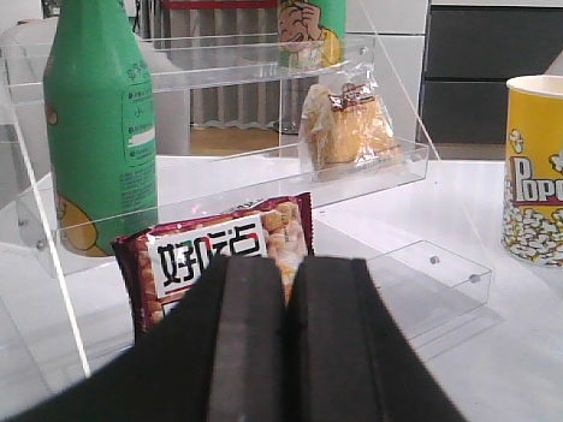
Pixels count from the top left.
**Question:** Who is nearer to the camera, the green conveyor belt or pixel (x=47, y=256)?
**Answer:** Not in view.

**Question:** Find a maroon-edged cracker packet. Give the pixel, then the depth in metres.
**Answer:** (x=189, y=249), 0.367 metres

